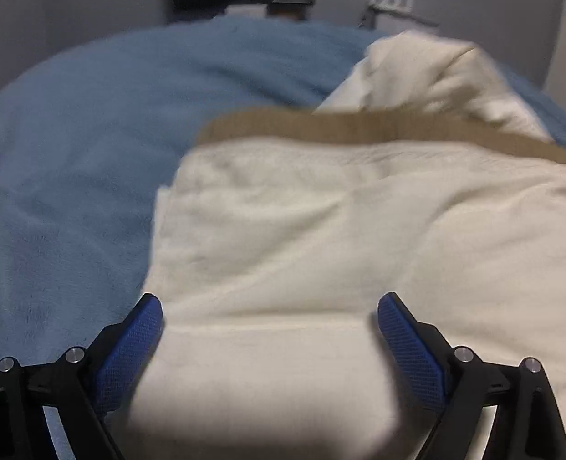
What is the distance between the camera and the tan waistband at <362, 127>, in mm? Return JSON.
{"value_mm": 168}
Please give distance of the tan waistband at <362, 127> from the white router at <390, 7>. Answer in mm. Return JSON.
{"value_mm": 1505}
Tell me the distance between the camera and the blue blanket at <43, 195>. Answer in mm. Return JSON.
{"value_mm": 178}
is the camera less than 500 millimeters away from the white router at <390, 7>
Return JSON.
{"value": false}
